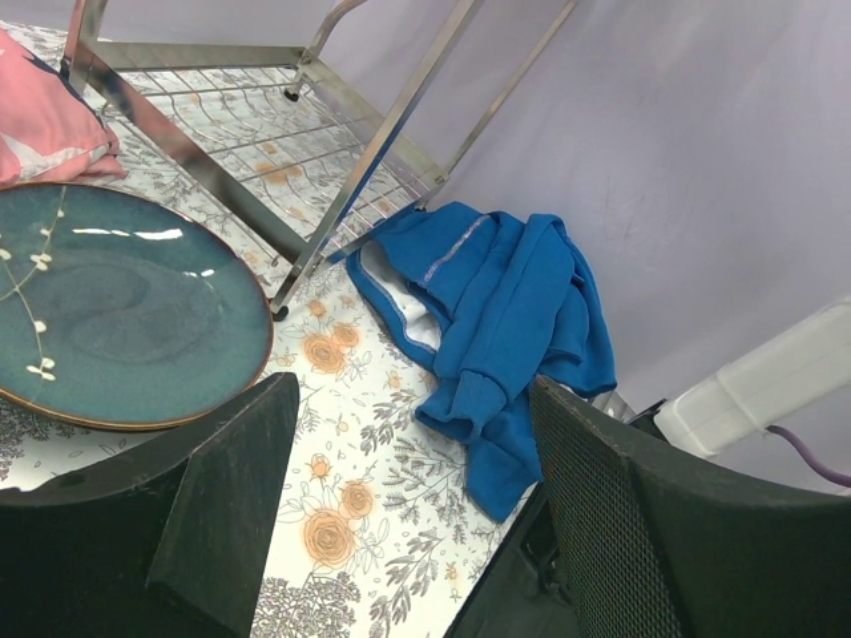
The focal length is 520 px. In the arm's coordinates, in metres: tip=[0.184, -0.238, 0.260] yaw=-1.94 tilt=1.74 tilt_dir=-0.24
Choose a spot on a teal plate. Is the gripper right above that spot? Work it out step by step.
Teal plate: pixel (137, 322)
Spot straight below the gripper: below the image
Offset right in the image ≈ -0.092 m
Offset up in the image ≈ 0.183 m
Image right, in the arm's axes = (cos(yaw), sin(yaw)) = (cos(-1.94), sin(-1.94)) = (-0.361, -0.933)
Image up, in the arm's axes = (-sin(yaw), cos(yaw)) = (0.933, -0.361)
Move = offset right * image right + offset up * image up = -0.092 * (-0.361, -0.933) + 0.183 * (0.933, -0.361) = (0.204, 0.020) m
Goal = tip + move = (0.184, -0.238) + (0.204, 0.020) = (0.388, -0.218) m
Distance to move = sqrt(0.204^2 + 0.020^2) = 0.205 m
Lined up (within 0.02 m)? 0.205 >= 0.02, so no
